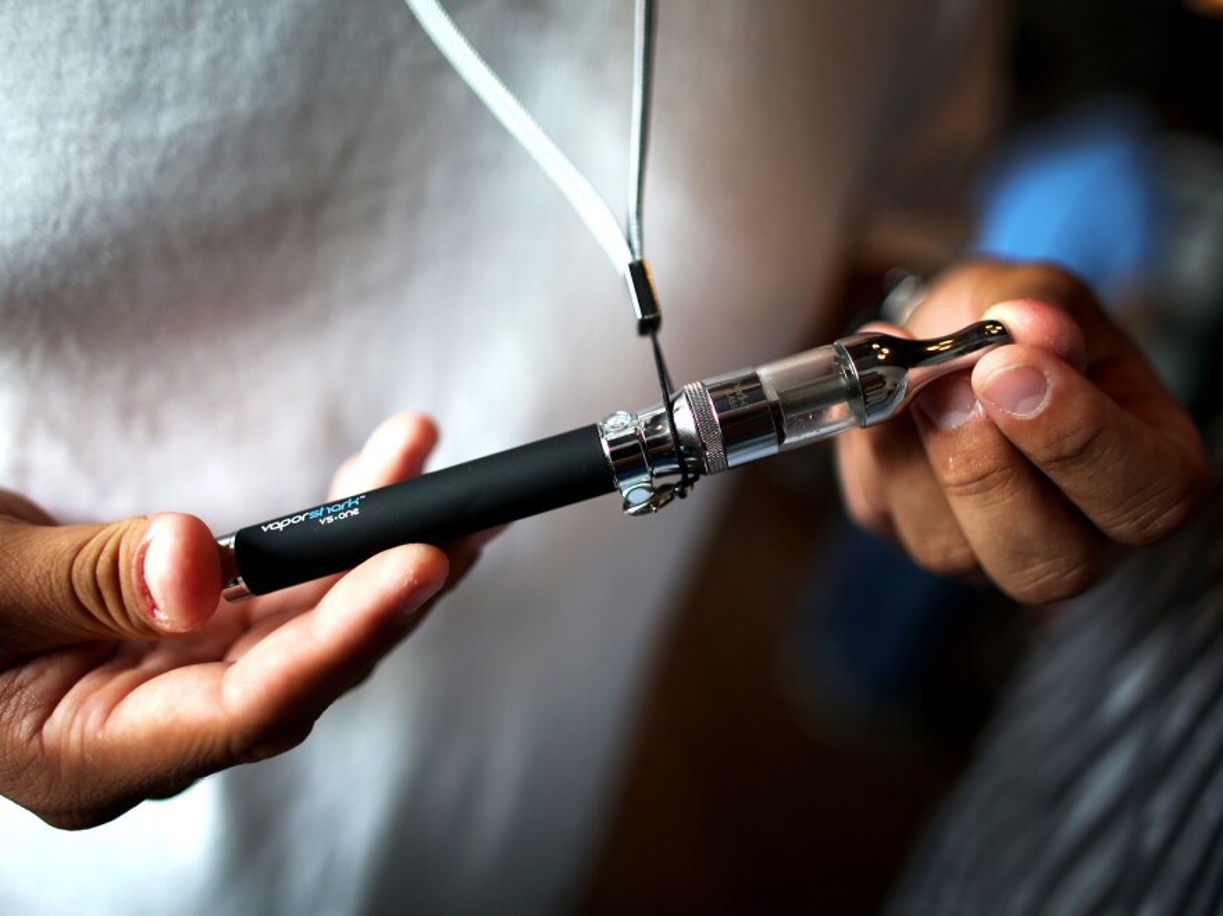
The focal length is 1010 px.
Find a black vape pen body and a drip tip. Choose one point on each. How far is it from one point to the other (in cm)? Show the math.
Black vape pen body: at (421, 512), depth ≈ 17.2 cm
Drip tip: at (909, 364), depth ≈ 17.6 cm
Gap in the image plane ≈ 8.8 cm
Depth gap = 17.6 - 17.2 = 0.4 cm
Total distance = √(gap in the image plane² + depth gap²) = √(8.8² + 0.4²) = 8.8 cm
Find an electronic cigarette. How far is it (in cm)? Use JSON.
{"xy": [612, 455], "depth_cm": 17.3}
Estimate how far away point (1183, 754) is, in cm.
23.6
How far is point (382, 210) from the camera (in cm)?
20.4
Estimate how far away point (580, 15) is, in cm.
21.7
